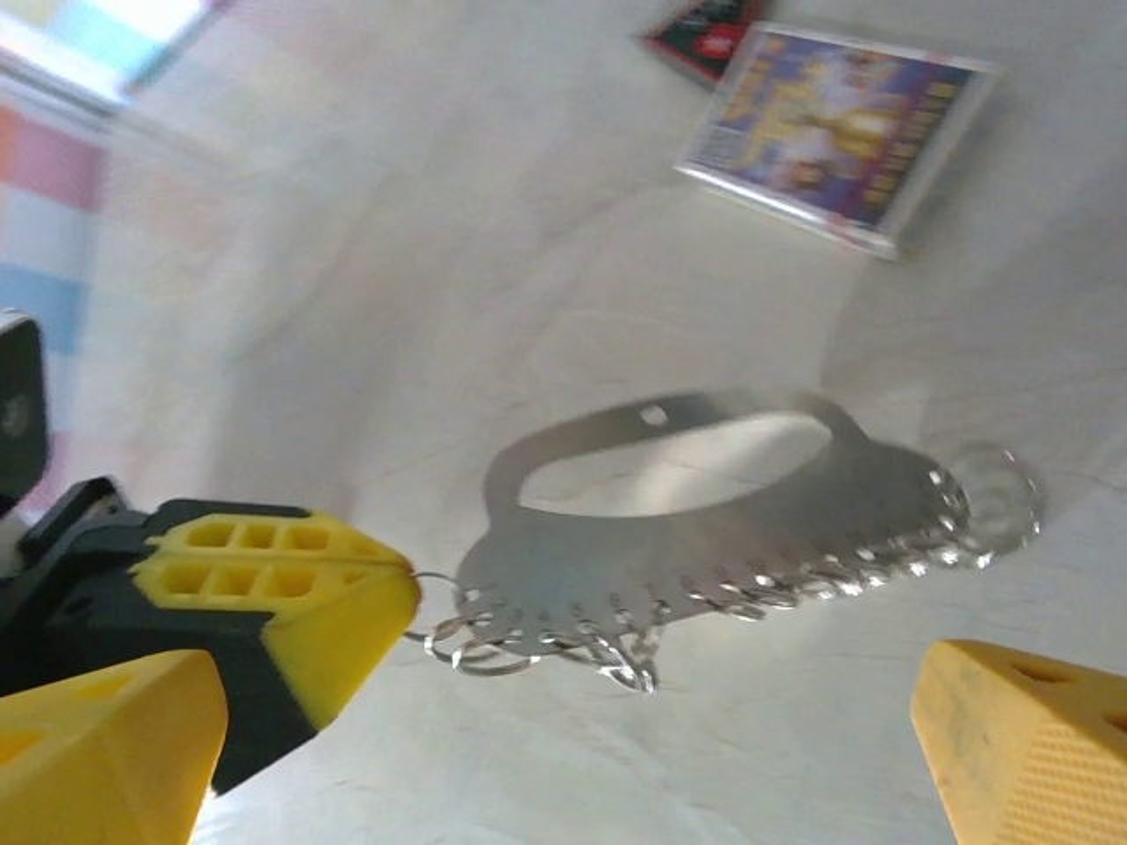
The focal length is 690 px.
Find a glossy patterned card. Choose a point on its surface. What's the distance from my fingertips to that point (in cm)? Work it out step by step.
Where the fingertips would meet: at (566, 686), depth ~ 9.3 cm
Glossy patterned card: at (835, 132), depth ~ 23.0 cm
Ahead = object depth - fingertip depth = 23.0 - 9.3 = 13.7 cm
Right of the fingertips ~ 9.2 cm
Down from the fingertips ~ -13.3 cm
Straight-line distance = sqrt(ahead**2 + right**2 + down**2) = sqrt(13.7**2 + 9.2**2 + (-13.3)**2) = 21.2 cm
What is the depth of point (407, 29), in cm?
43.4
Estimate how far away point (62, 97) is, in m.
0.779
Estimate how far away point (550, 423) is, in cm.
31.1
